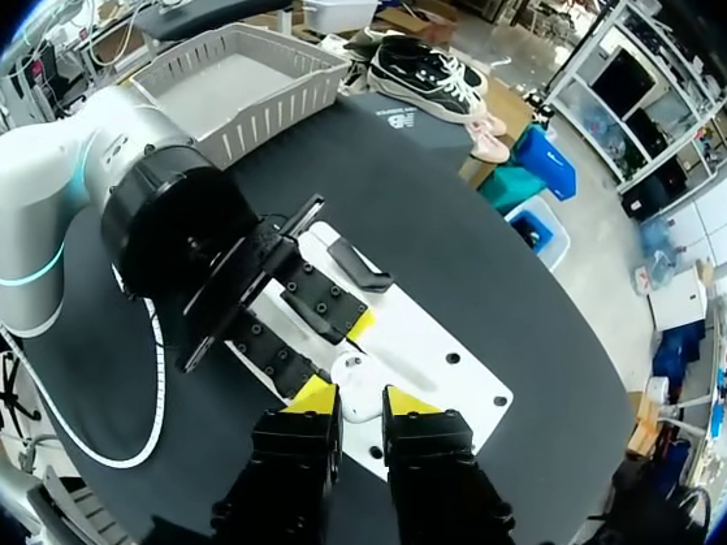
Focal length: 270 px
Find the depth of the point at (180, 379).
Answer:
8.6 inches
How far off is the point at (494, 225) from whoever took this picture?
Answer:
13.3 inches
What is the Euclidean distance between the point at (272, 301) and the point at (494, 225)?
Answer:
11.5 inches
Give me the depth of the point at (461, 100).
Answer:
20.3 inches
